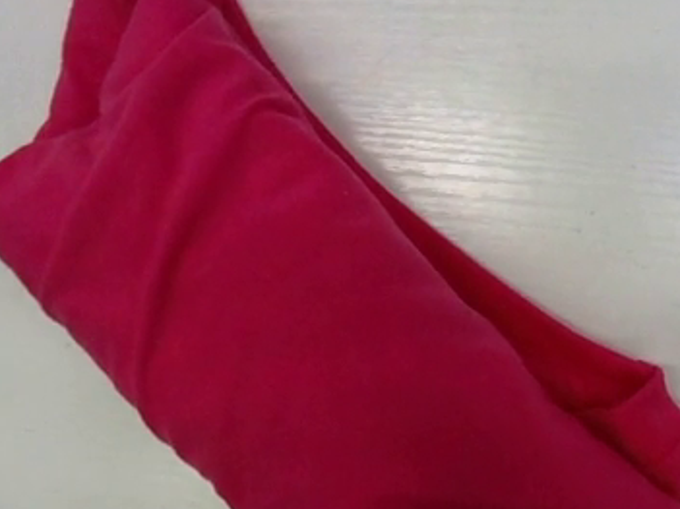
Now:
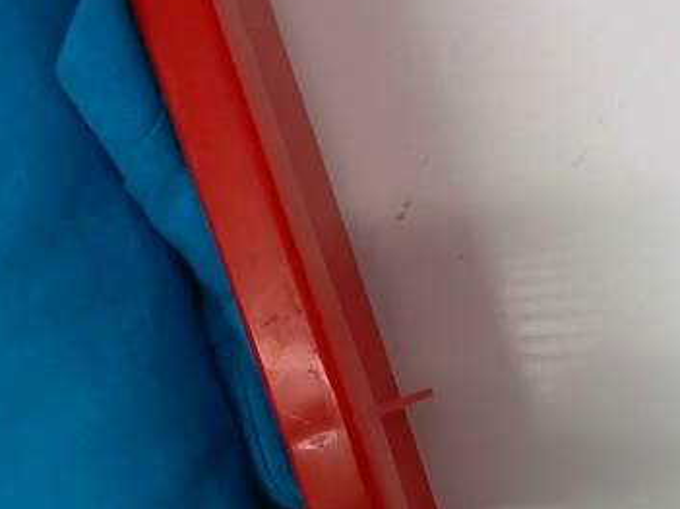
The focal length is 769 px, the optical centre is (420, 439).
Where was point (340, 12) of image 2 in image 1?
out of view
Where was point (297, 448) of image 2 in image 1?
moved
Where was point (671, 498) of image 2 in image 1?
out of view
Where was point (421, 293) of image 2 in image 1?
out of view
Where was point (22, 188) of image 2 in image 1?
out of view
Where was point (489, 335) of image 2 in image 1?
out of view
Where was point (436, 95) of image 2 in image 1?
out of view
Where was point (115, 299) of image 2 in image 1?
out of view
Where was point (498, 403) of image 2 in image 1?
out of view
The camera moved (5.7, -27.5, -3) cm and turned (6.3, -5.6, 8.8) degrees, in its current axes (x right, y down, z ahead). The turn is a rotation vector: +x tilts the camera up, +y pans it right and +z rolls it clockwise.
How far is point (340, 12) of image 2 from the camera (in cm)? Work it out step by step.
In image 1: out of view, so can't triangulate
Depth ≈ 19.1 cm
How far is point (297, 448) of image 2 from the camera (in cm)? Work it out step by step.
In image 1: it moved, so can't triangulate
Depth ≈ 12.7 cm
